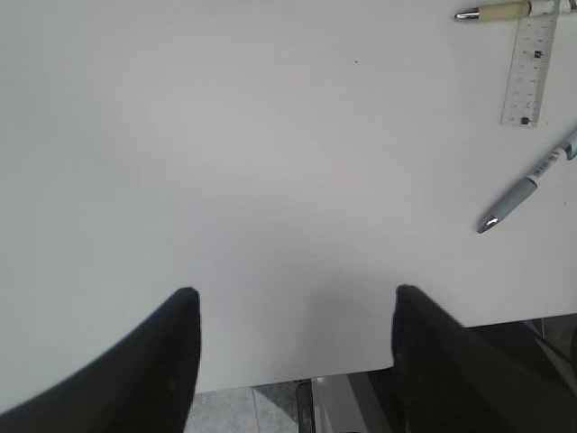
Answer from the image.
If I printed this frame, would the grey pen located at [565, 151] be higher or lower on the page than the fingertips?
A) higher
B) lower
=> A
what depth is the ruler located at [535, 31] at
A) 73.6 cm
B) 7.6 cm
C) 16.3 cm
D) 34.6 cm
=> D
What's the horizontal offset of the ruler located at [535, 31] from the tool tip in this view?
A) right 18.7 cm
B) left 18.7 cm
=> A
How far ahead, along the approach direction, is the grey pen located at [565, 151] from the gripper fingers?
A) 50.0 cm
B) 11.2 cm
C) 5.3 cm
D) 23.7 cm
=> D
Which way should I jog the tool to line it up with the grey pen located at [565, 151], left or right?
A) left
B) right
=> B
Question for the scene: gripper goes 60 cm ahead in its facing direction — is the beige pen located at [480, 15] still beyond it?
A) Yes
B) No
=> B
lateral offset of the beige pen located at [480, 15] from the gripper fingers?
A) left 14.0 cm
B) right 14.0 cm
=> B
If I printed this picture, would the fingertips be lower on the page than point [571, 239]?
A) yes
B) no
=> A
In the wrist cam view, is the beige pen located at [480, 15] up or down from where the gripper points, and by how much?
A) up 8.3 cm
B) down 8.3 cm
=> A
